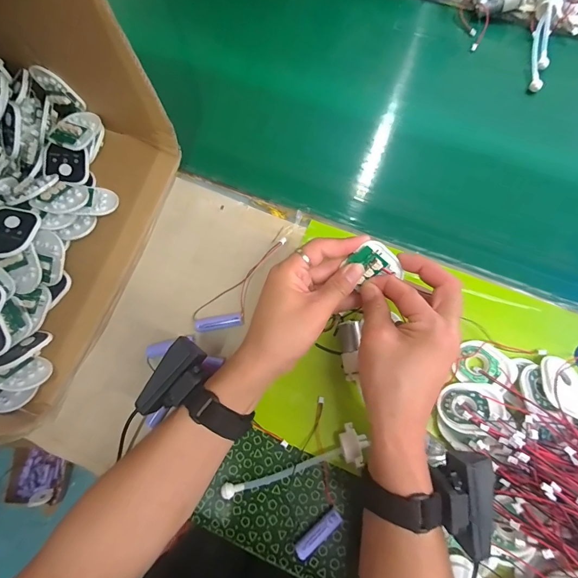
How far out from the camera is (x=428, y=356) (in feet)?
0.885

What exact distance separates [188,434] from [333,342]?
17.1 centimetres

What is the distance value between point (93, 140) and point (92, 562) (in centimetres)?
42.2

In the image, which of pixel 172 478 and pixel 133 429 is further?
pixel 133 429

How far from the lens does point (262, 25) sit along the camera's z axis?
0.829 m

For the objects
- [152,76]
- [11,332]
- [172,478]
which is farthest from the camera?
[152,76]

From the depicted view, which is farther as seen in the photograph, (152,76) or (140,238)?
(152,76)

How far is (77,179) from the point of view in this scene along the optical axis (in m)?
0.423

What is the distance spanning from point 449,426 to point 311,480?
0.144 metres

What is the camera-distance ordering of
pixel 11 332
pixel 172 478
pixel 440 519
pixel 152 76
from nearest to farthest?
pixel 440 519 < pixel 172 478 < pixel 11 332 < pixel 152 76

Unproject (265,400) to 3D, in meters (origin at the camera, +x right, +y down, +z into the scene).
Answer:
(-0.024, 0.116, 0.373)

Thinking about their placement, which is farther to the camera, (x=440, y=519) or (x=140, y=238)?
(x=140, y=238)

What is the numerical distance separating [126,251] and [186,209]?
86 mm

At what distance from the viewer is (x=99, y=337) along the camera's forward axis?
15.76 inches

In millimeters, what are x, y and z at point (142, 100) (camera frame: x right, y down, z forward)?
(-149, -192, 363)

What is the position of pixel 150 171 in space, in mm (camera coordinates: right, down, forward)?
(-168, -143, 435)

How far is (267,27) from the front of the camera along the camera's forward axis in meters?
0.833

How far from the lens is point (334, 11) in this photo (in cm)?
82.3

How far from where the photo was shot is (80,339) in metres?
0.397

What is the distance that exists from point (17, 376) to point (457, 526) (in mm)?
422

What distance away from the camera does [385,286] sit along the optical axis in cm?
32.1

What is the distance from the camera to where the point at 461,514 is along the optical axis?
10.60 inches

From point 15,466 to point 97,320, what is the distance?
102.1 cm
